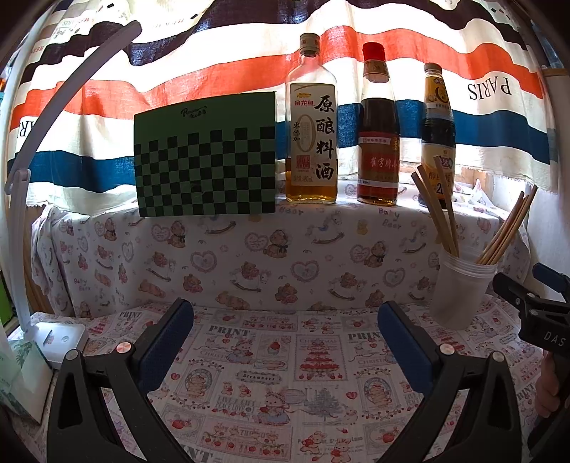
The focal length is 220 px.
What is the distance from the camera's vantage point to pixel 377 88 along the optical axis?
0.769 ft

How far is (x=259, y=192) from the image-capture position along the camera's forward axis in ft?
0.73

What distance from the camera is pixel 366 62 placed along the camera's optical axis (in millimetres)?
227

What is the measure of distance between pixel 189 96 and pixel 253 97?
6.00 inches

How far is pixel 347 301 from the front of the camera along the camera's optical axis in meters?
0.29

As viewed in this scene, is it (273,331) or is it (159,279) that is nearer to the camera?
(273,331)

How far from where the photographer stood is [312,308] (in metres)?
0.30

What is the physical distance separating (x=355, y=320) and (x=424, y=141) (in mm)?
284

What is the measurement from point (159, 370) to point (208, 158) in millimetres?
200

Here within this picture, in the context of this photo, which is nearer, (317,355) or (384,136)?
(317,355)

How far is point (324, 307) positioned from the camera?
29.6 centimetres

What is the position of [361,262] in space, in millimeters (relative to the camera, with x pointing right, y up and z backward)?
(101, -32, -273)

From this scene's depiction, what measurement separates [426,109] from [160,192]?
38.8cm

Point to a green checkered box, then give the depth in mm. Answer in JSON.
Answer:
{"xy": [206, 157], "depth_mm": 208}

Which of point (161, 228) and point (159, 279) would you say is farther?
point (159, 279)

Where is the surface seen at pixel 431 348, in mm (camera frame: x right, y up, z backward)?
(56, -42, -61)

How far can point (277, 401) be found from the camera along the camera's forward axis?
15.5cm

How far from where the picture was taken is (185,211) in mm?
230
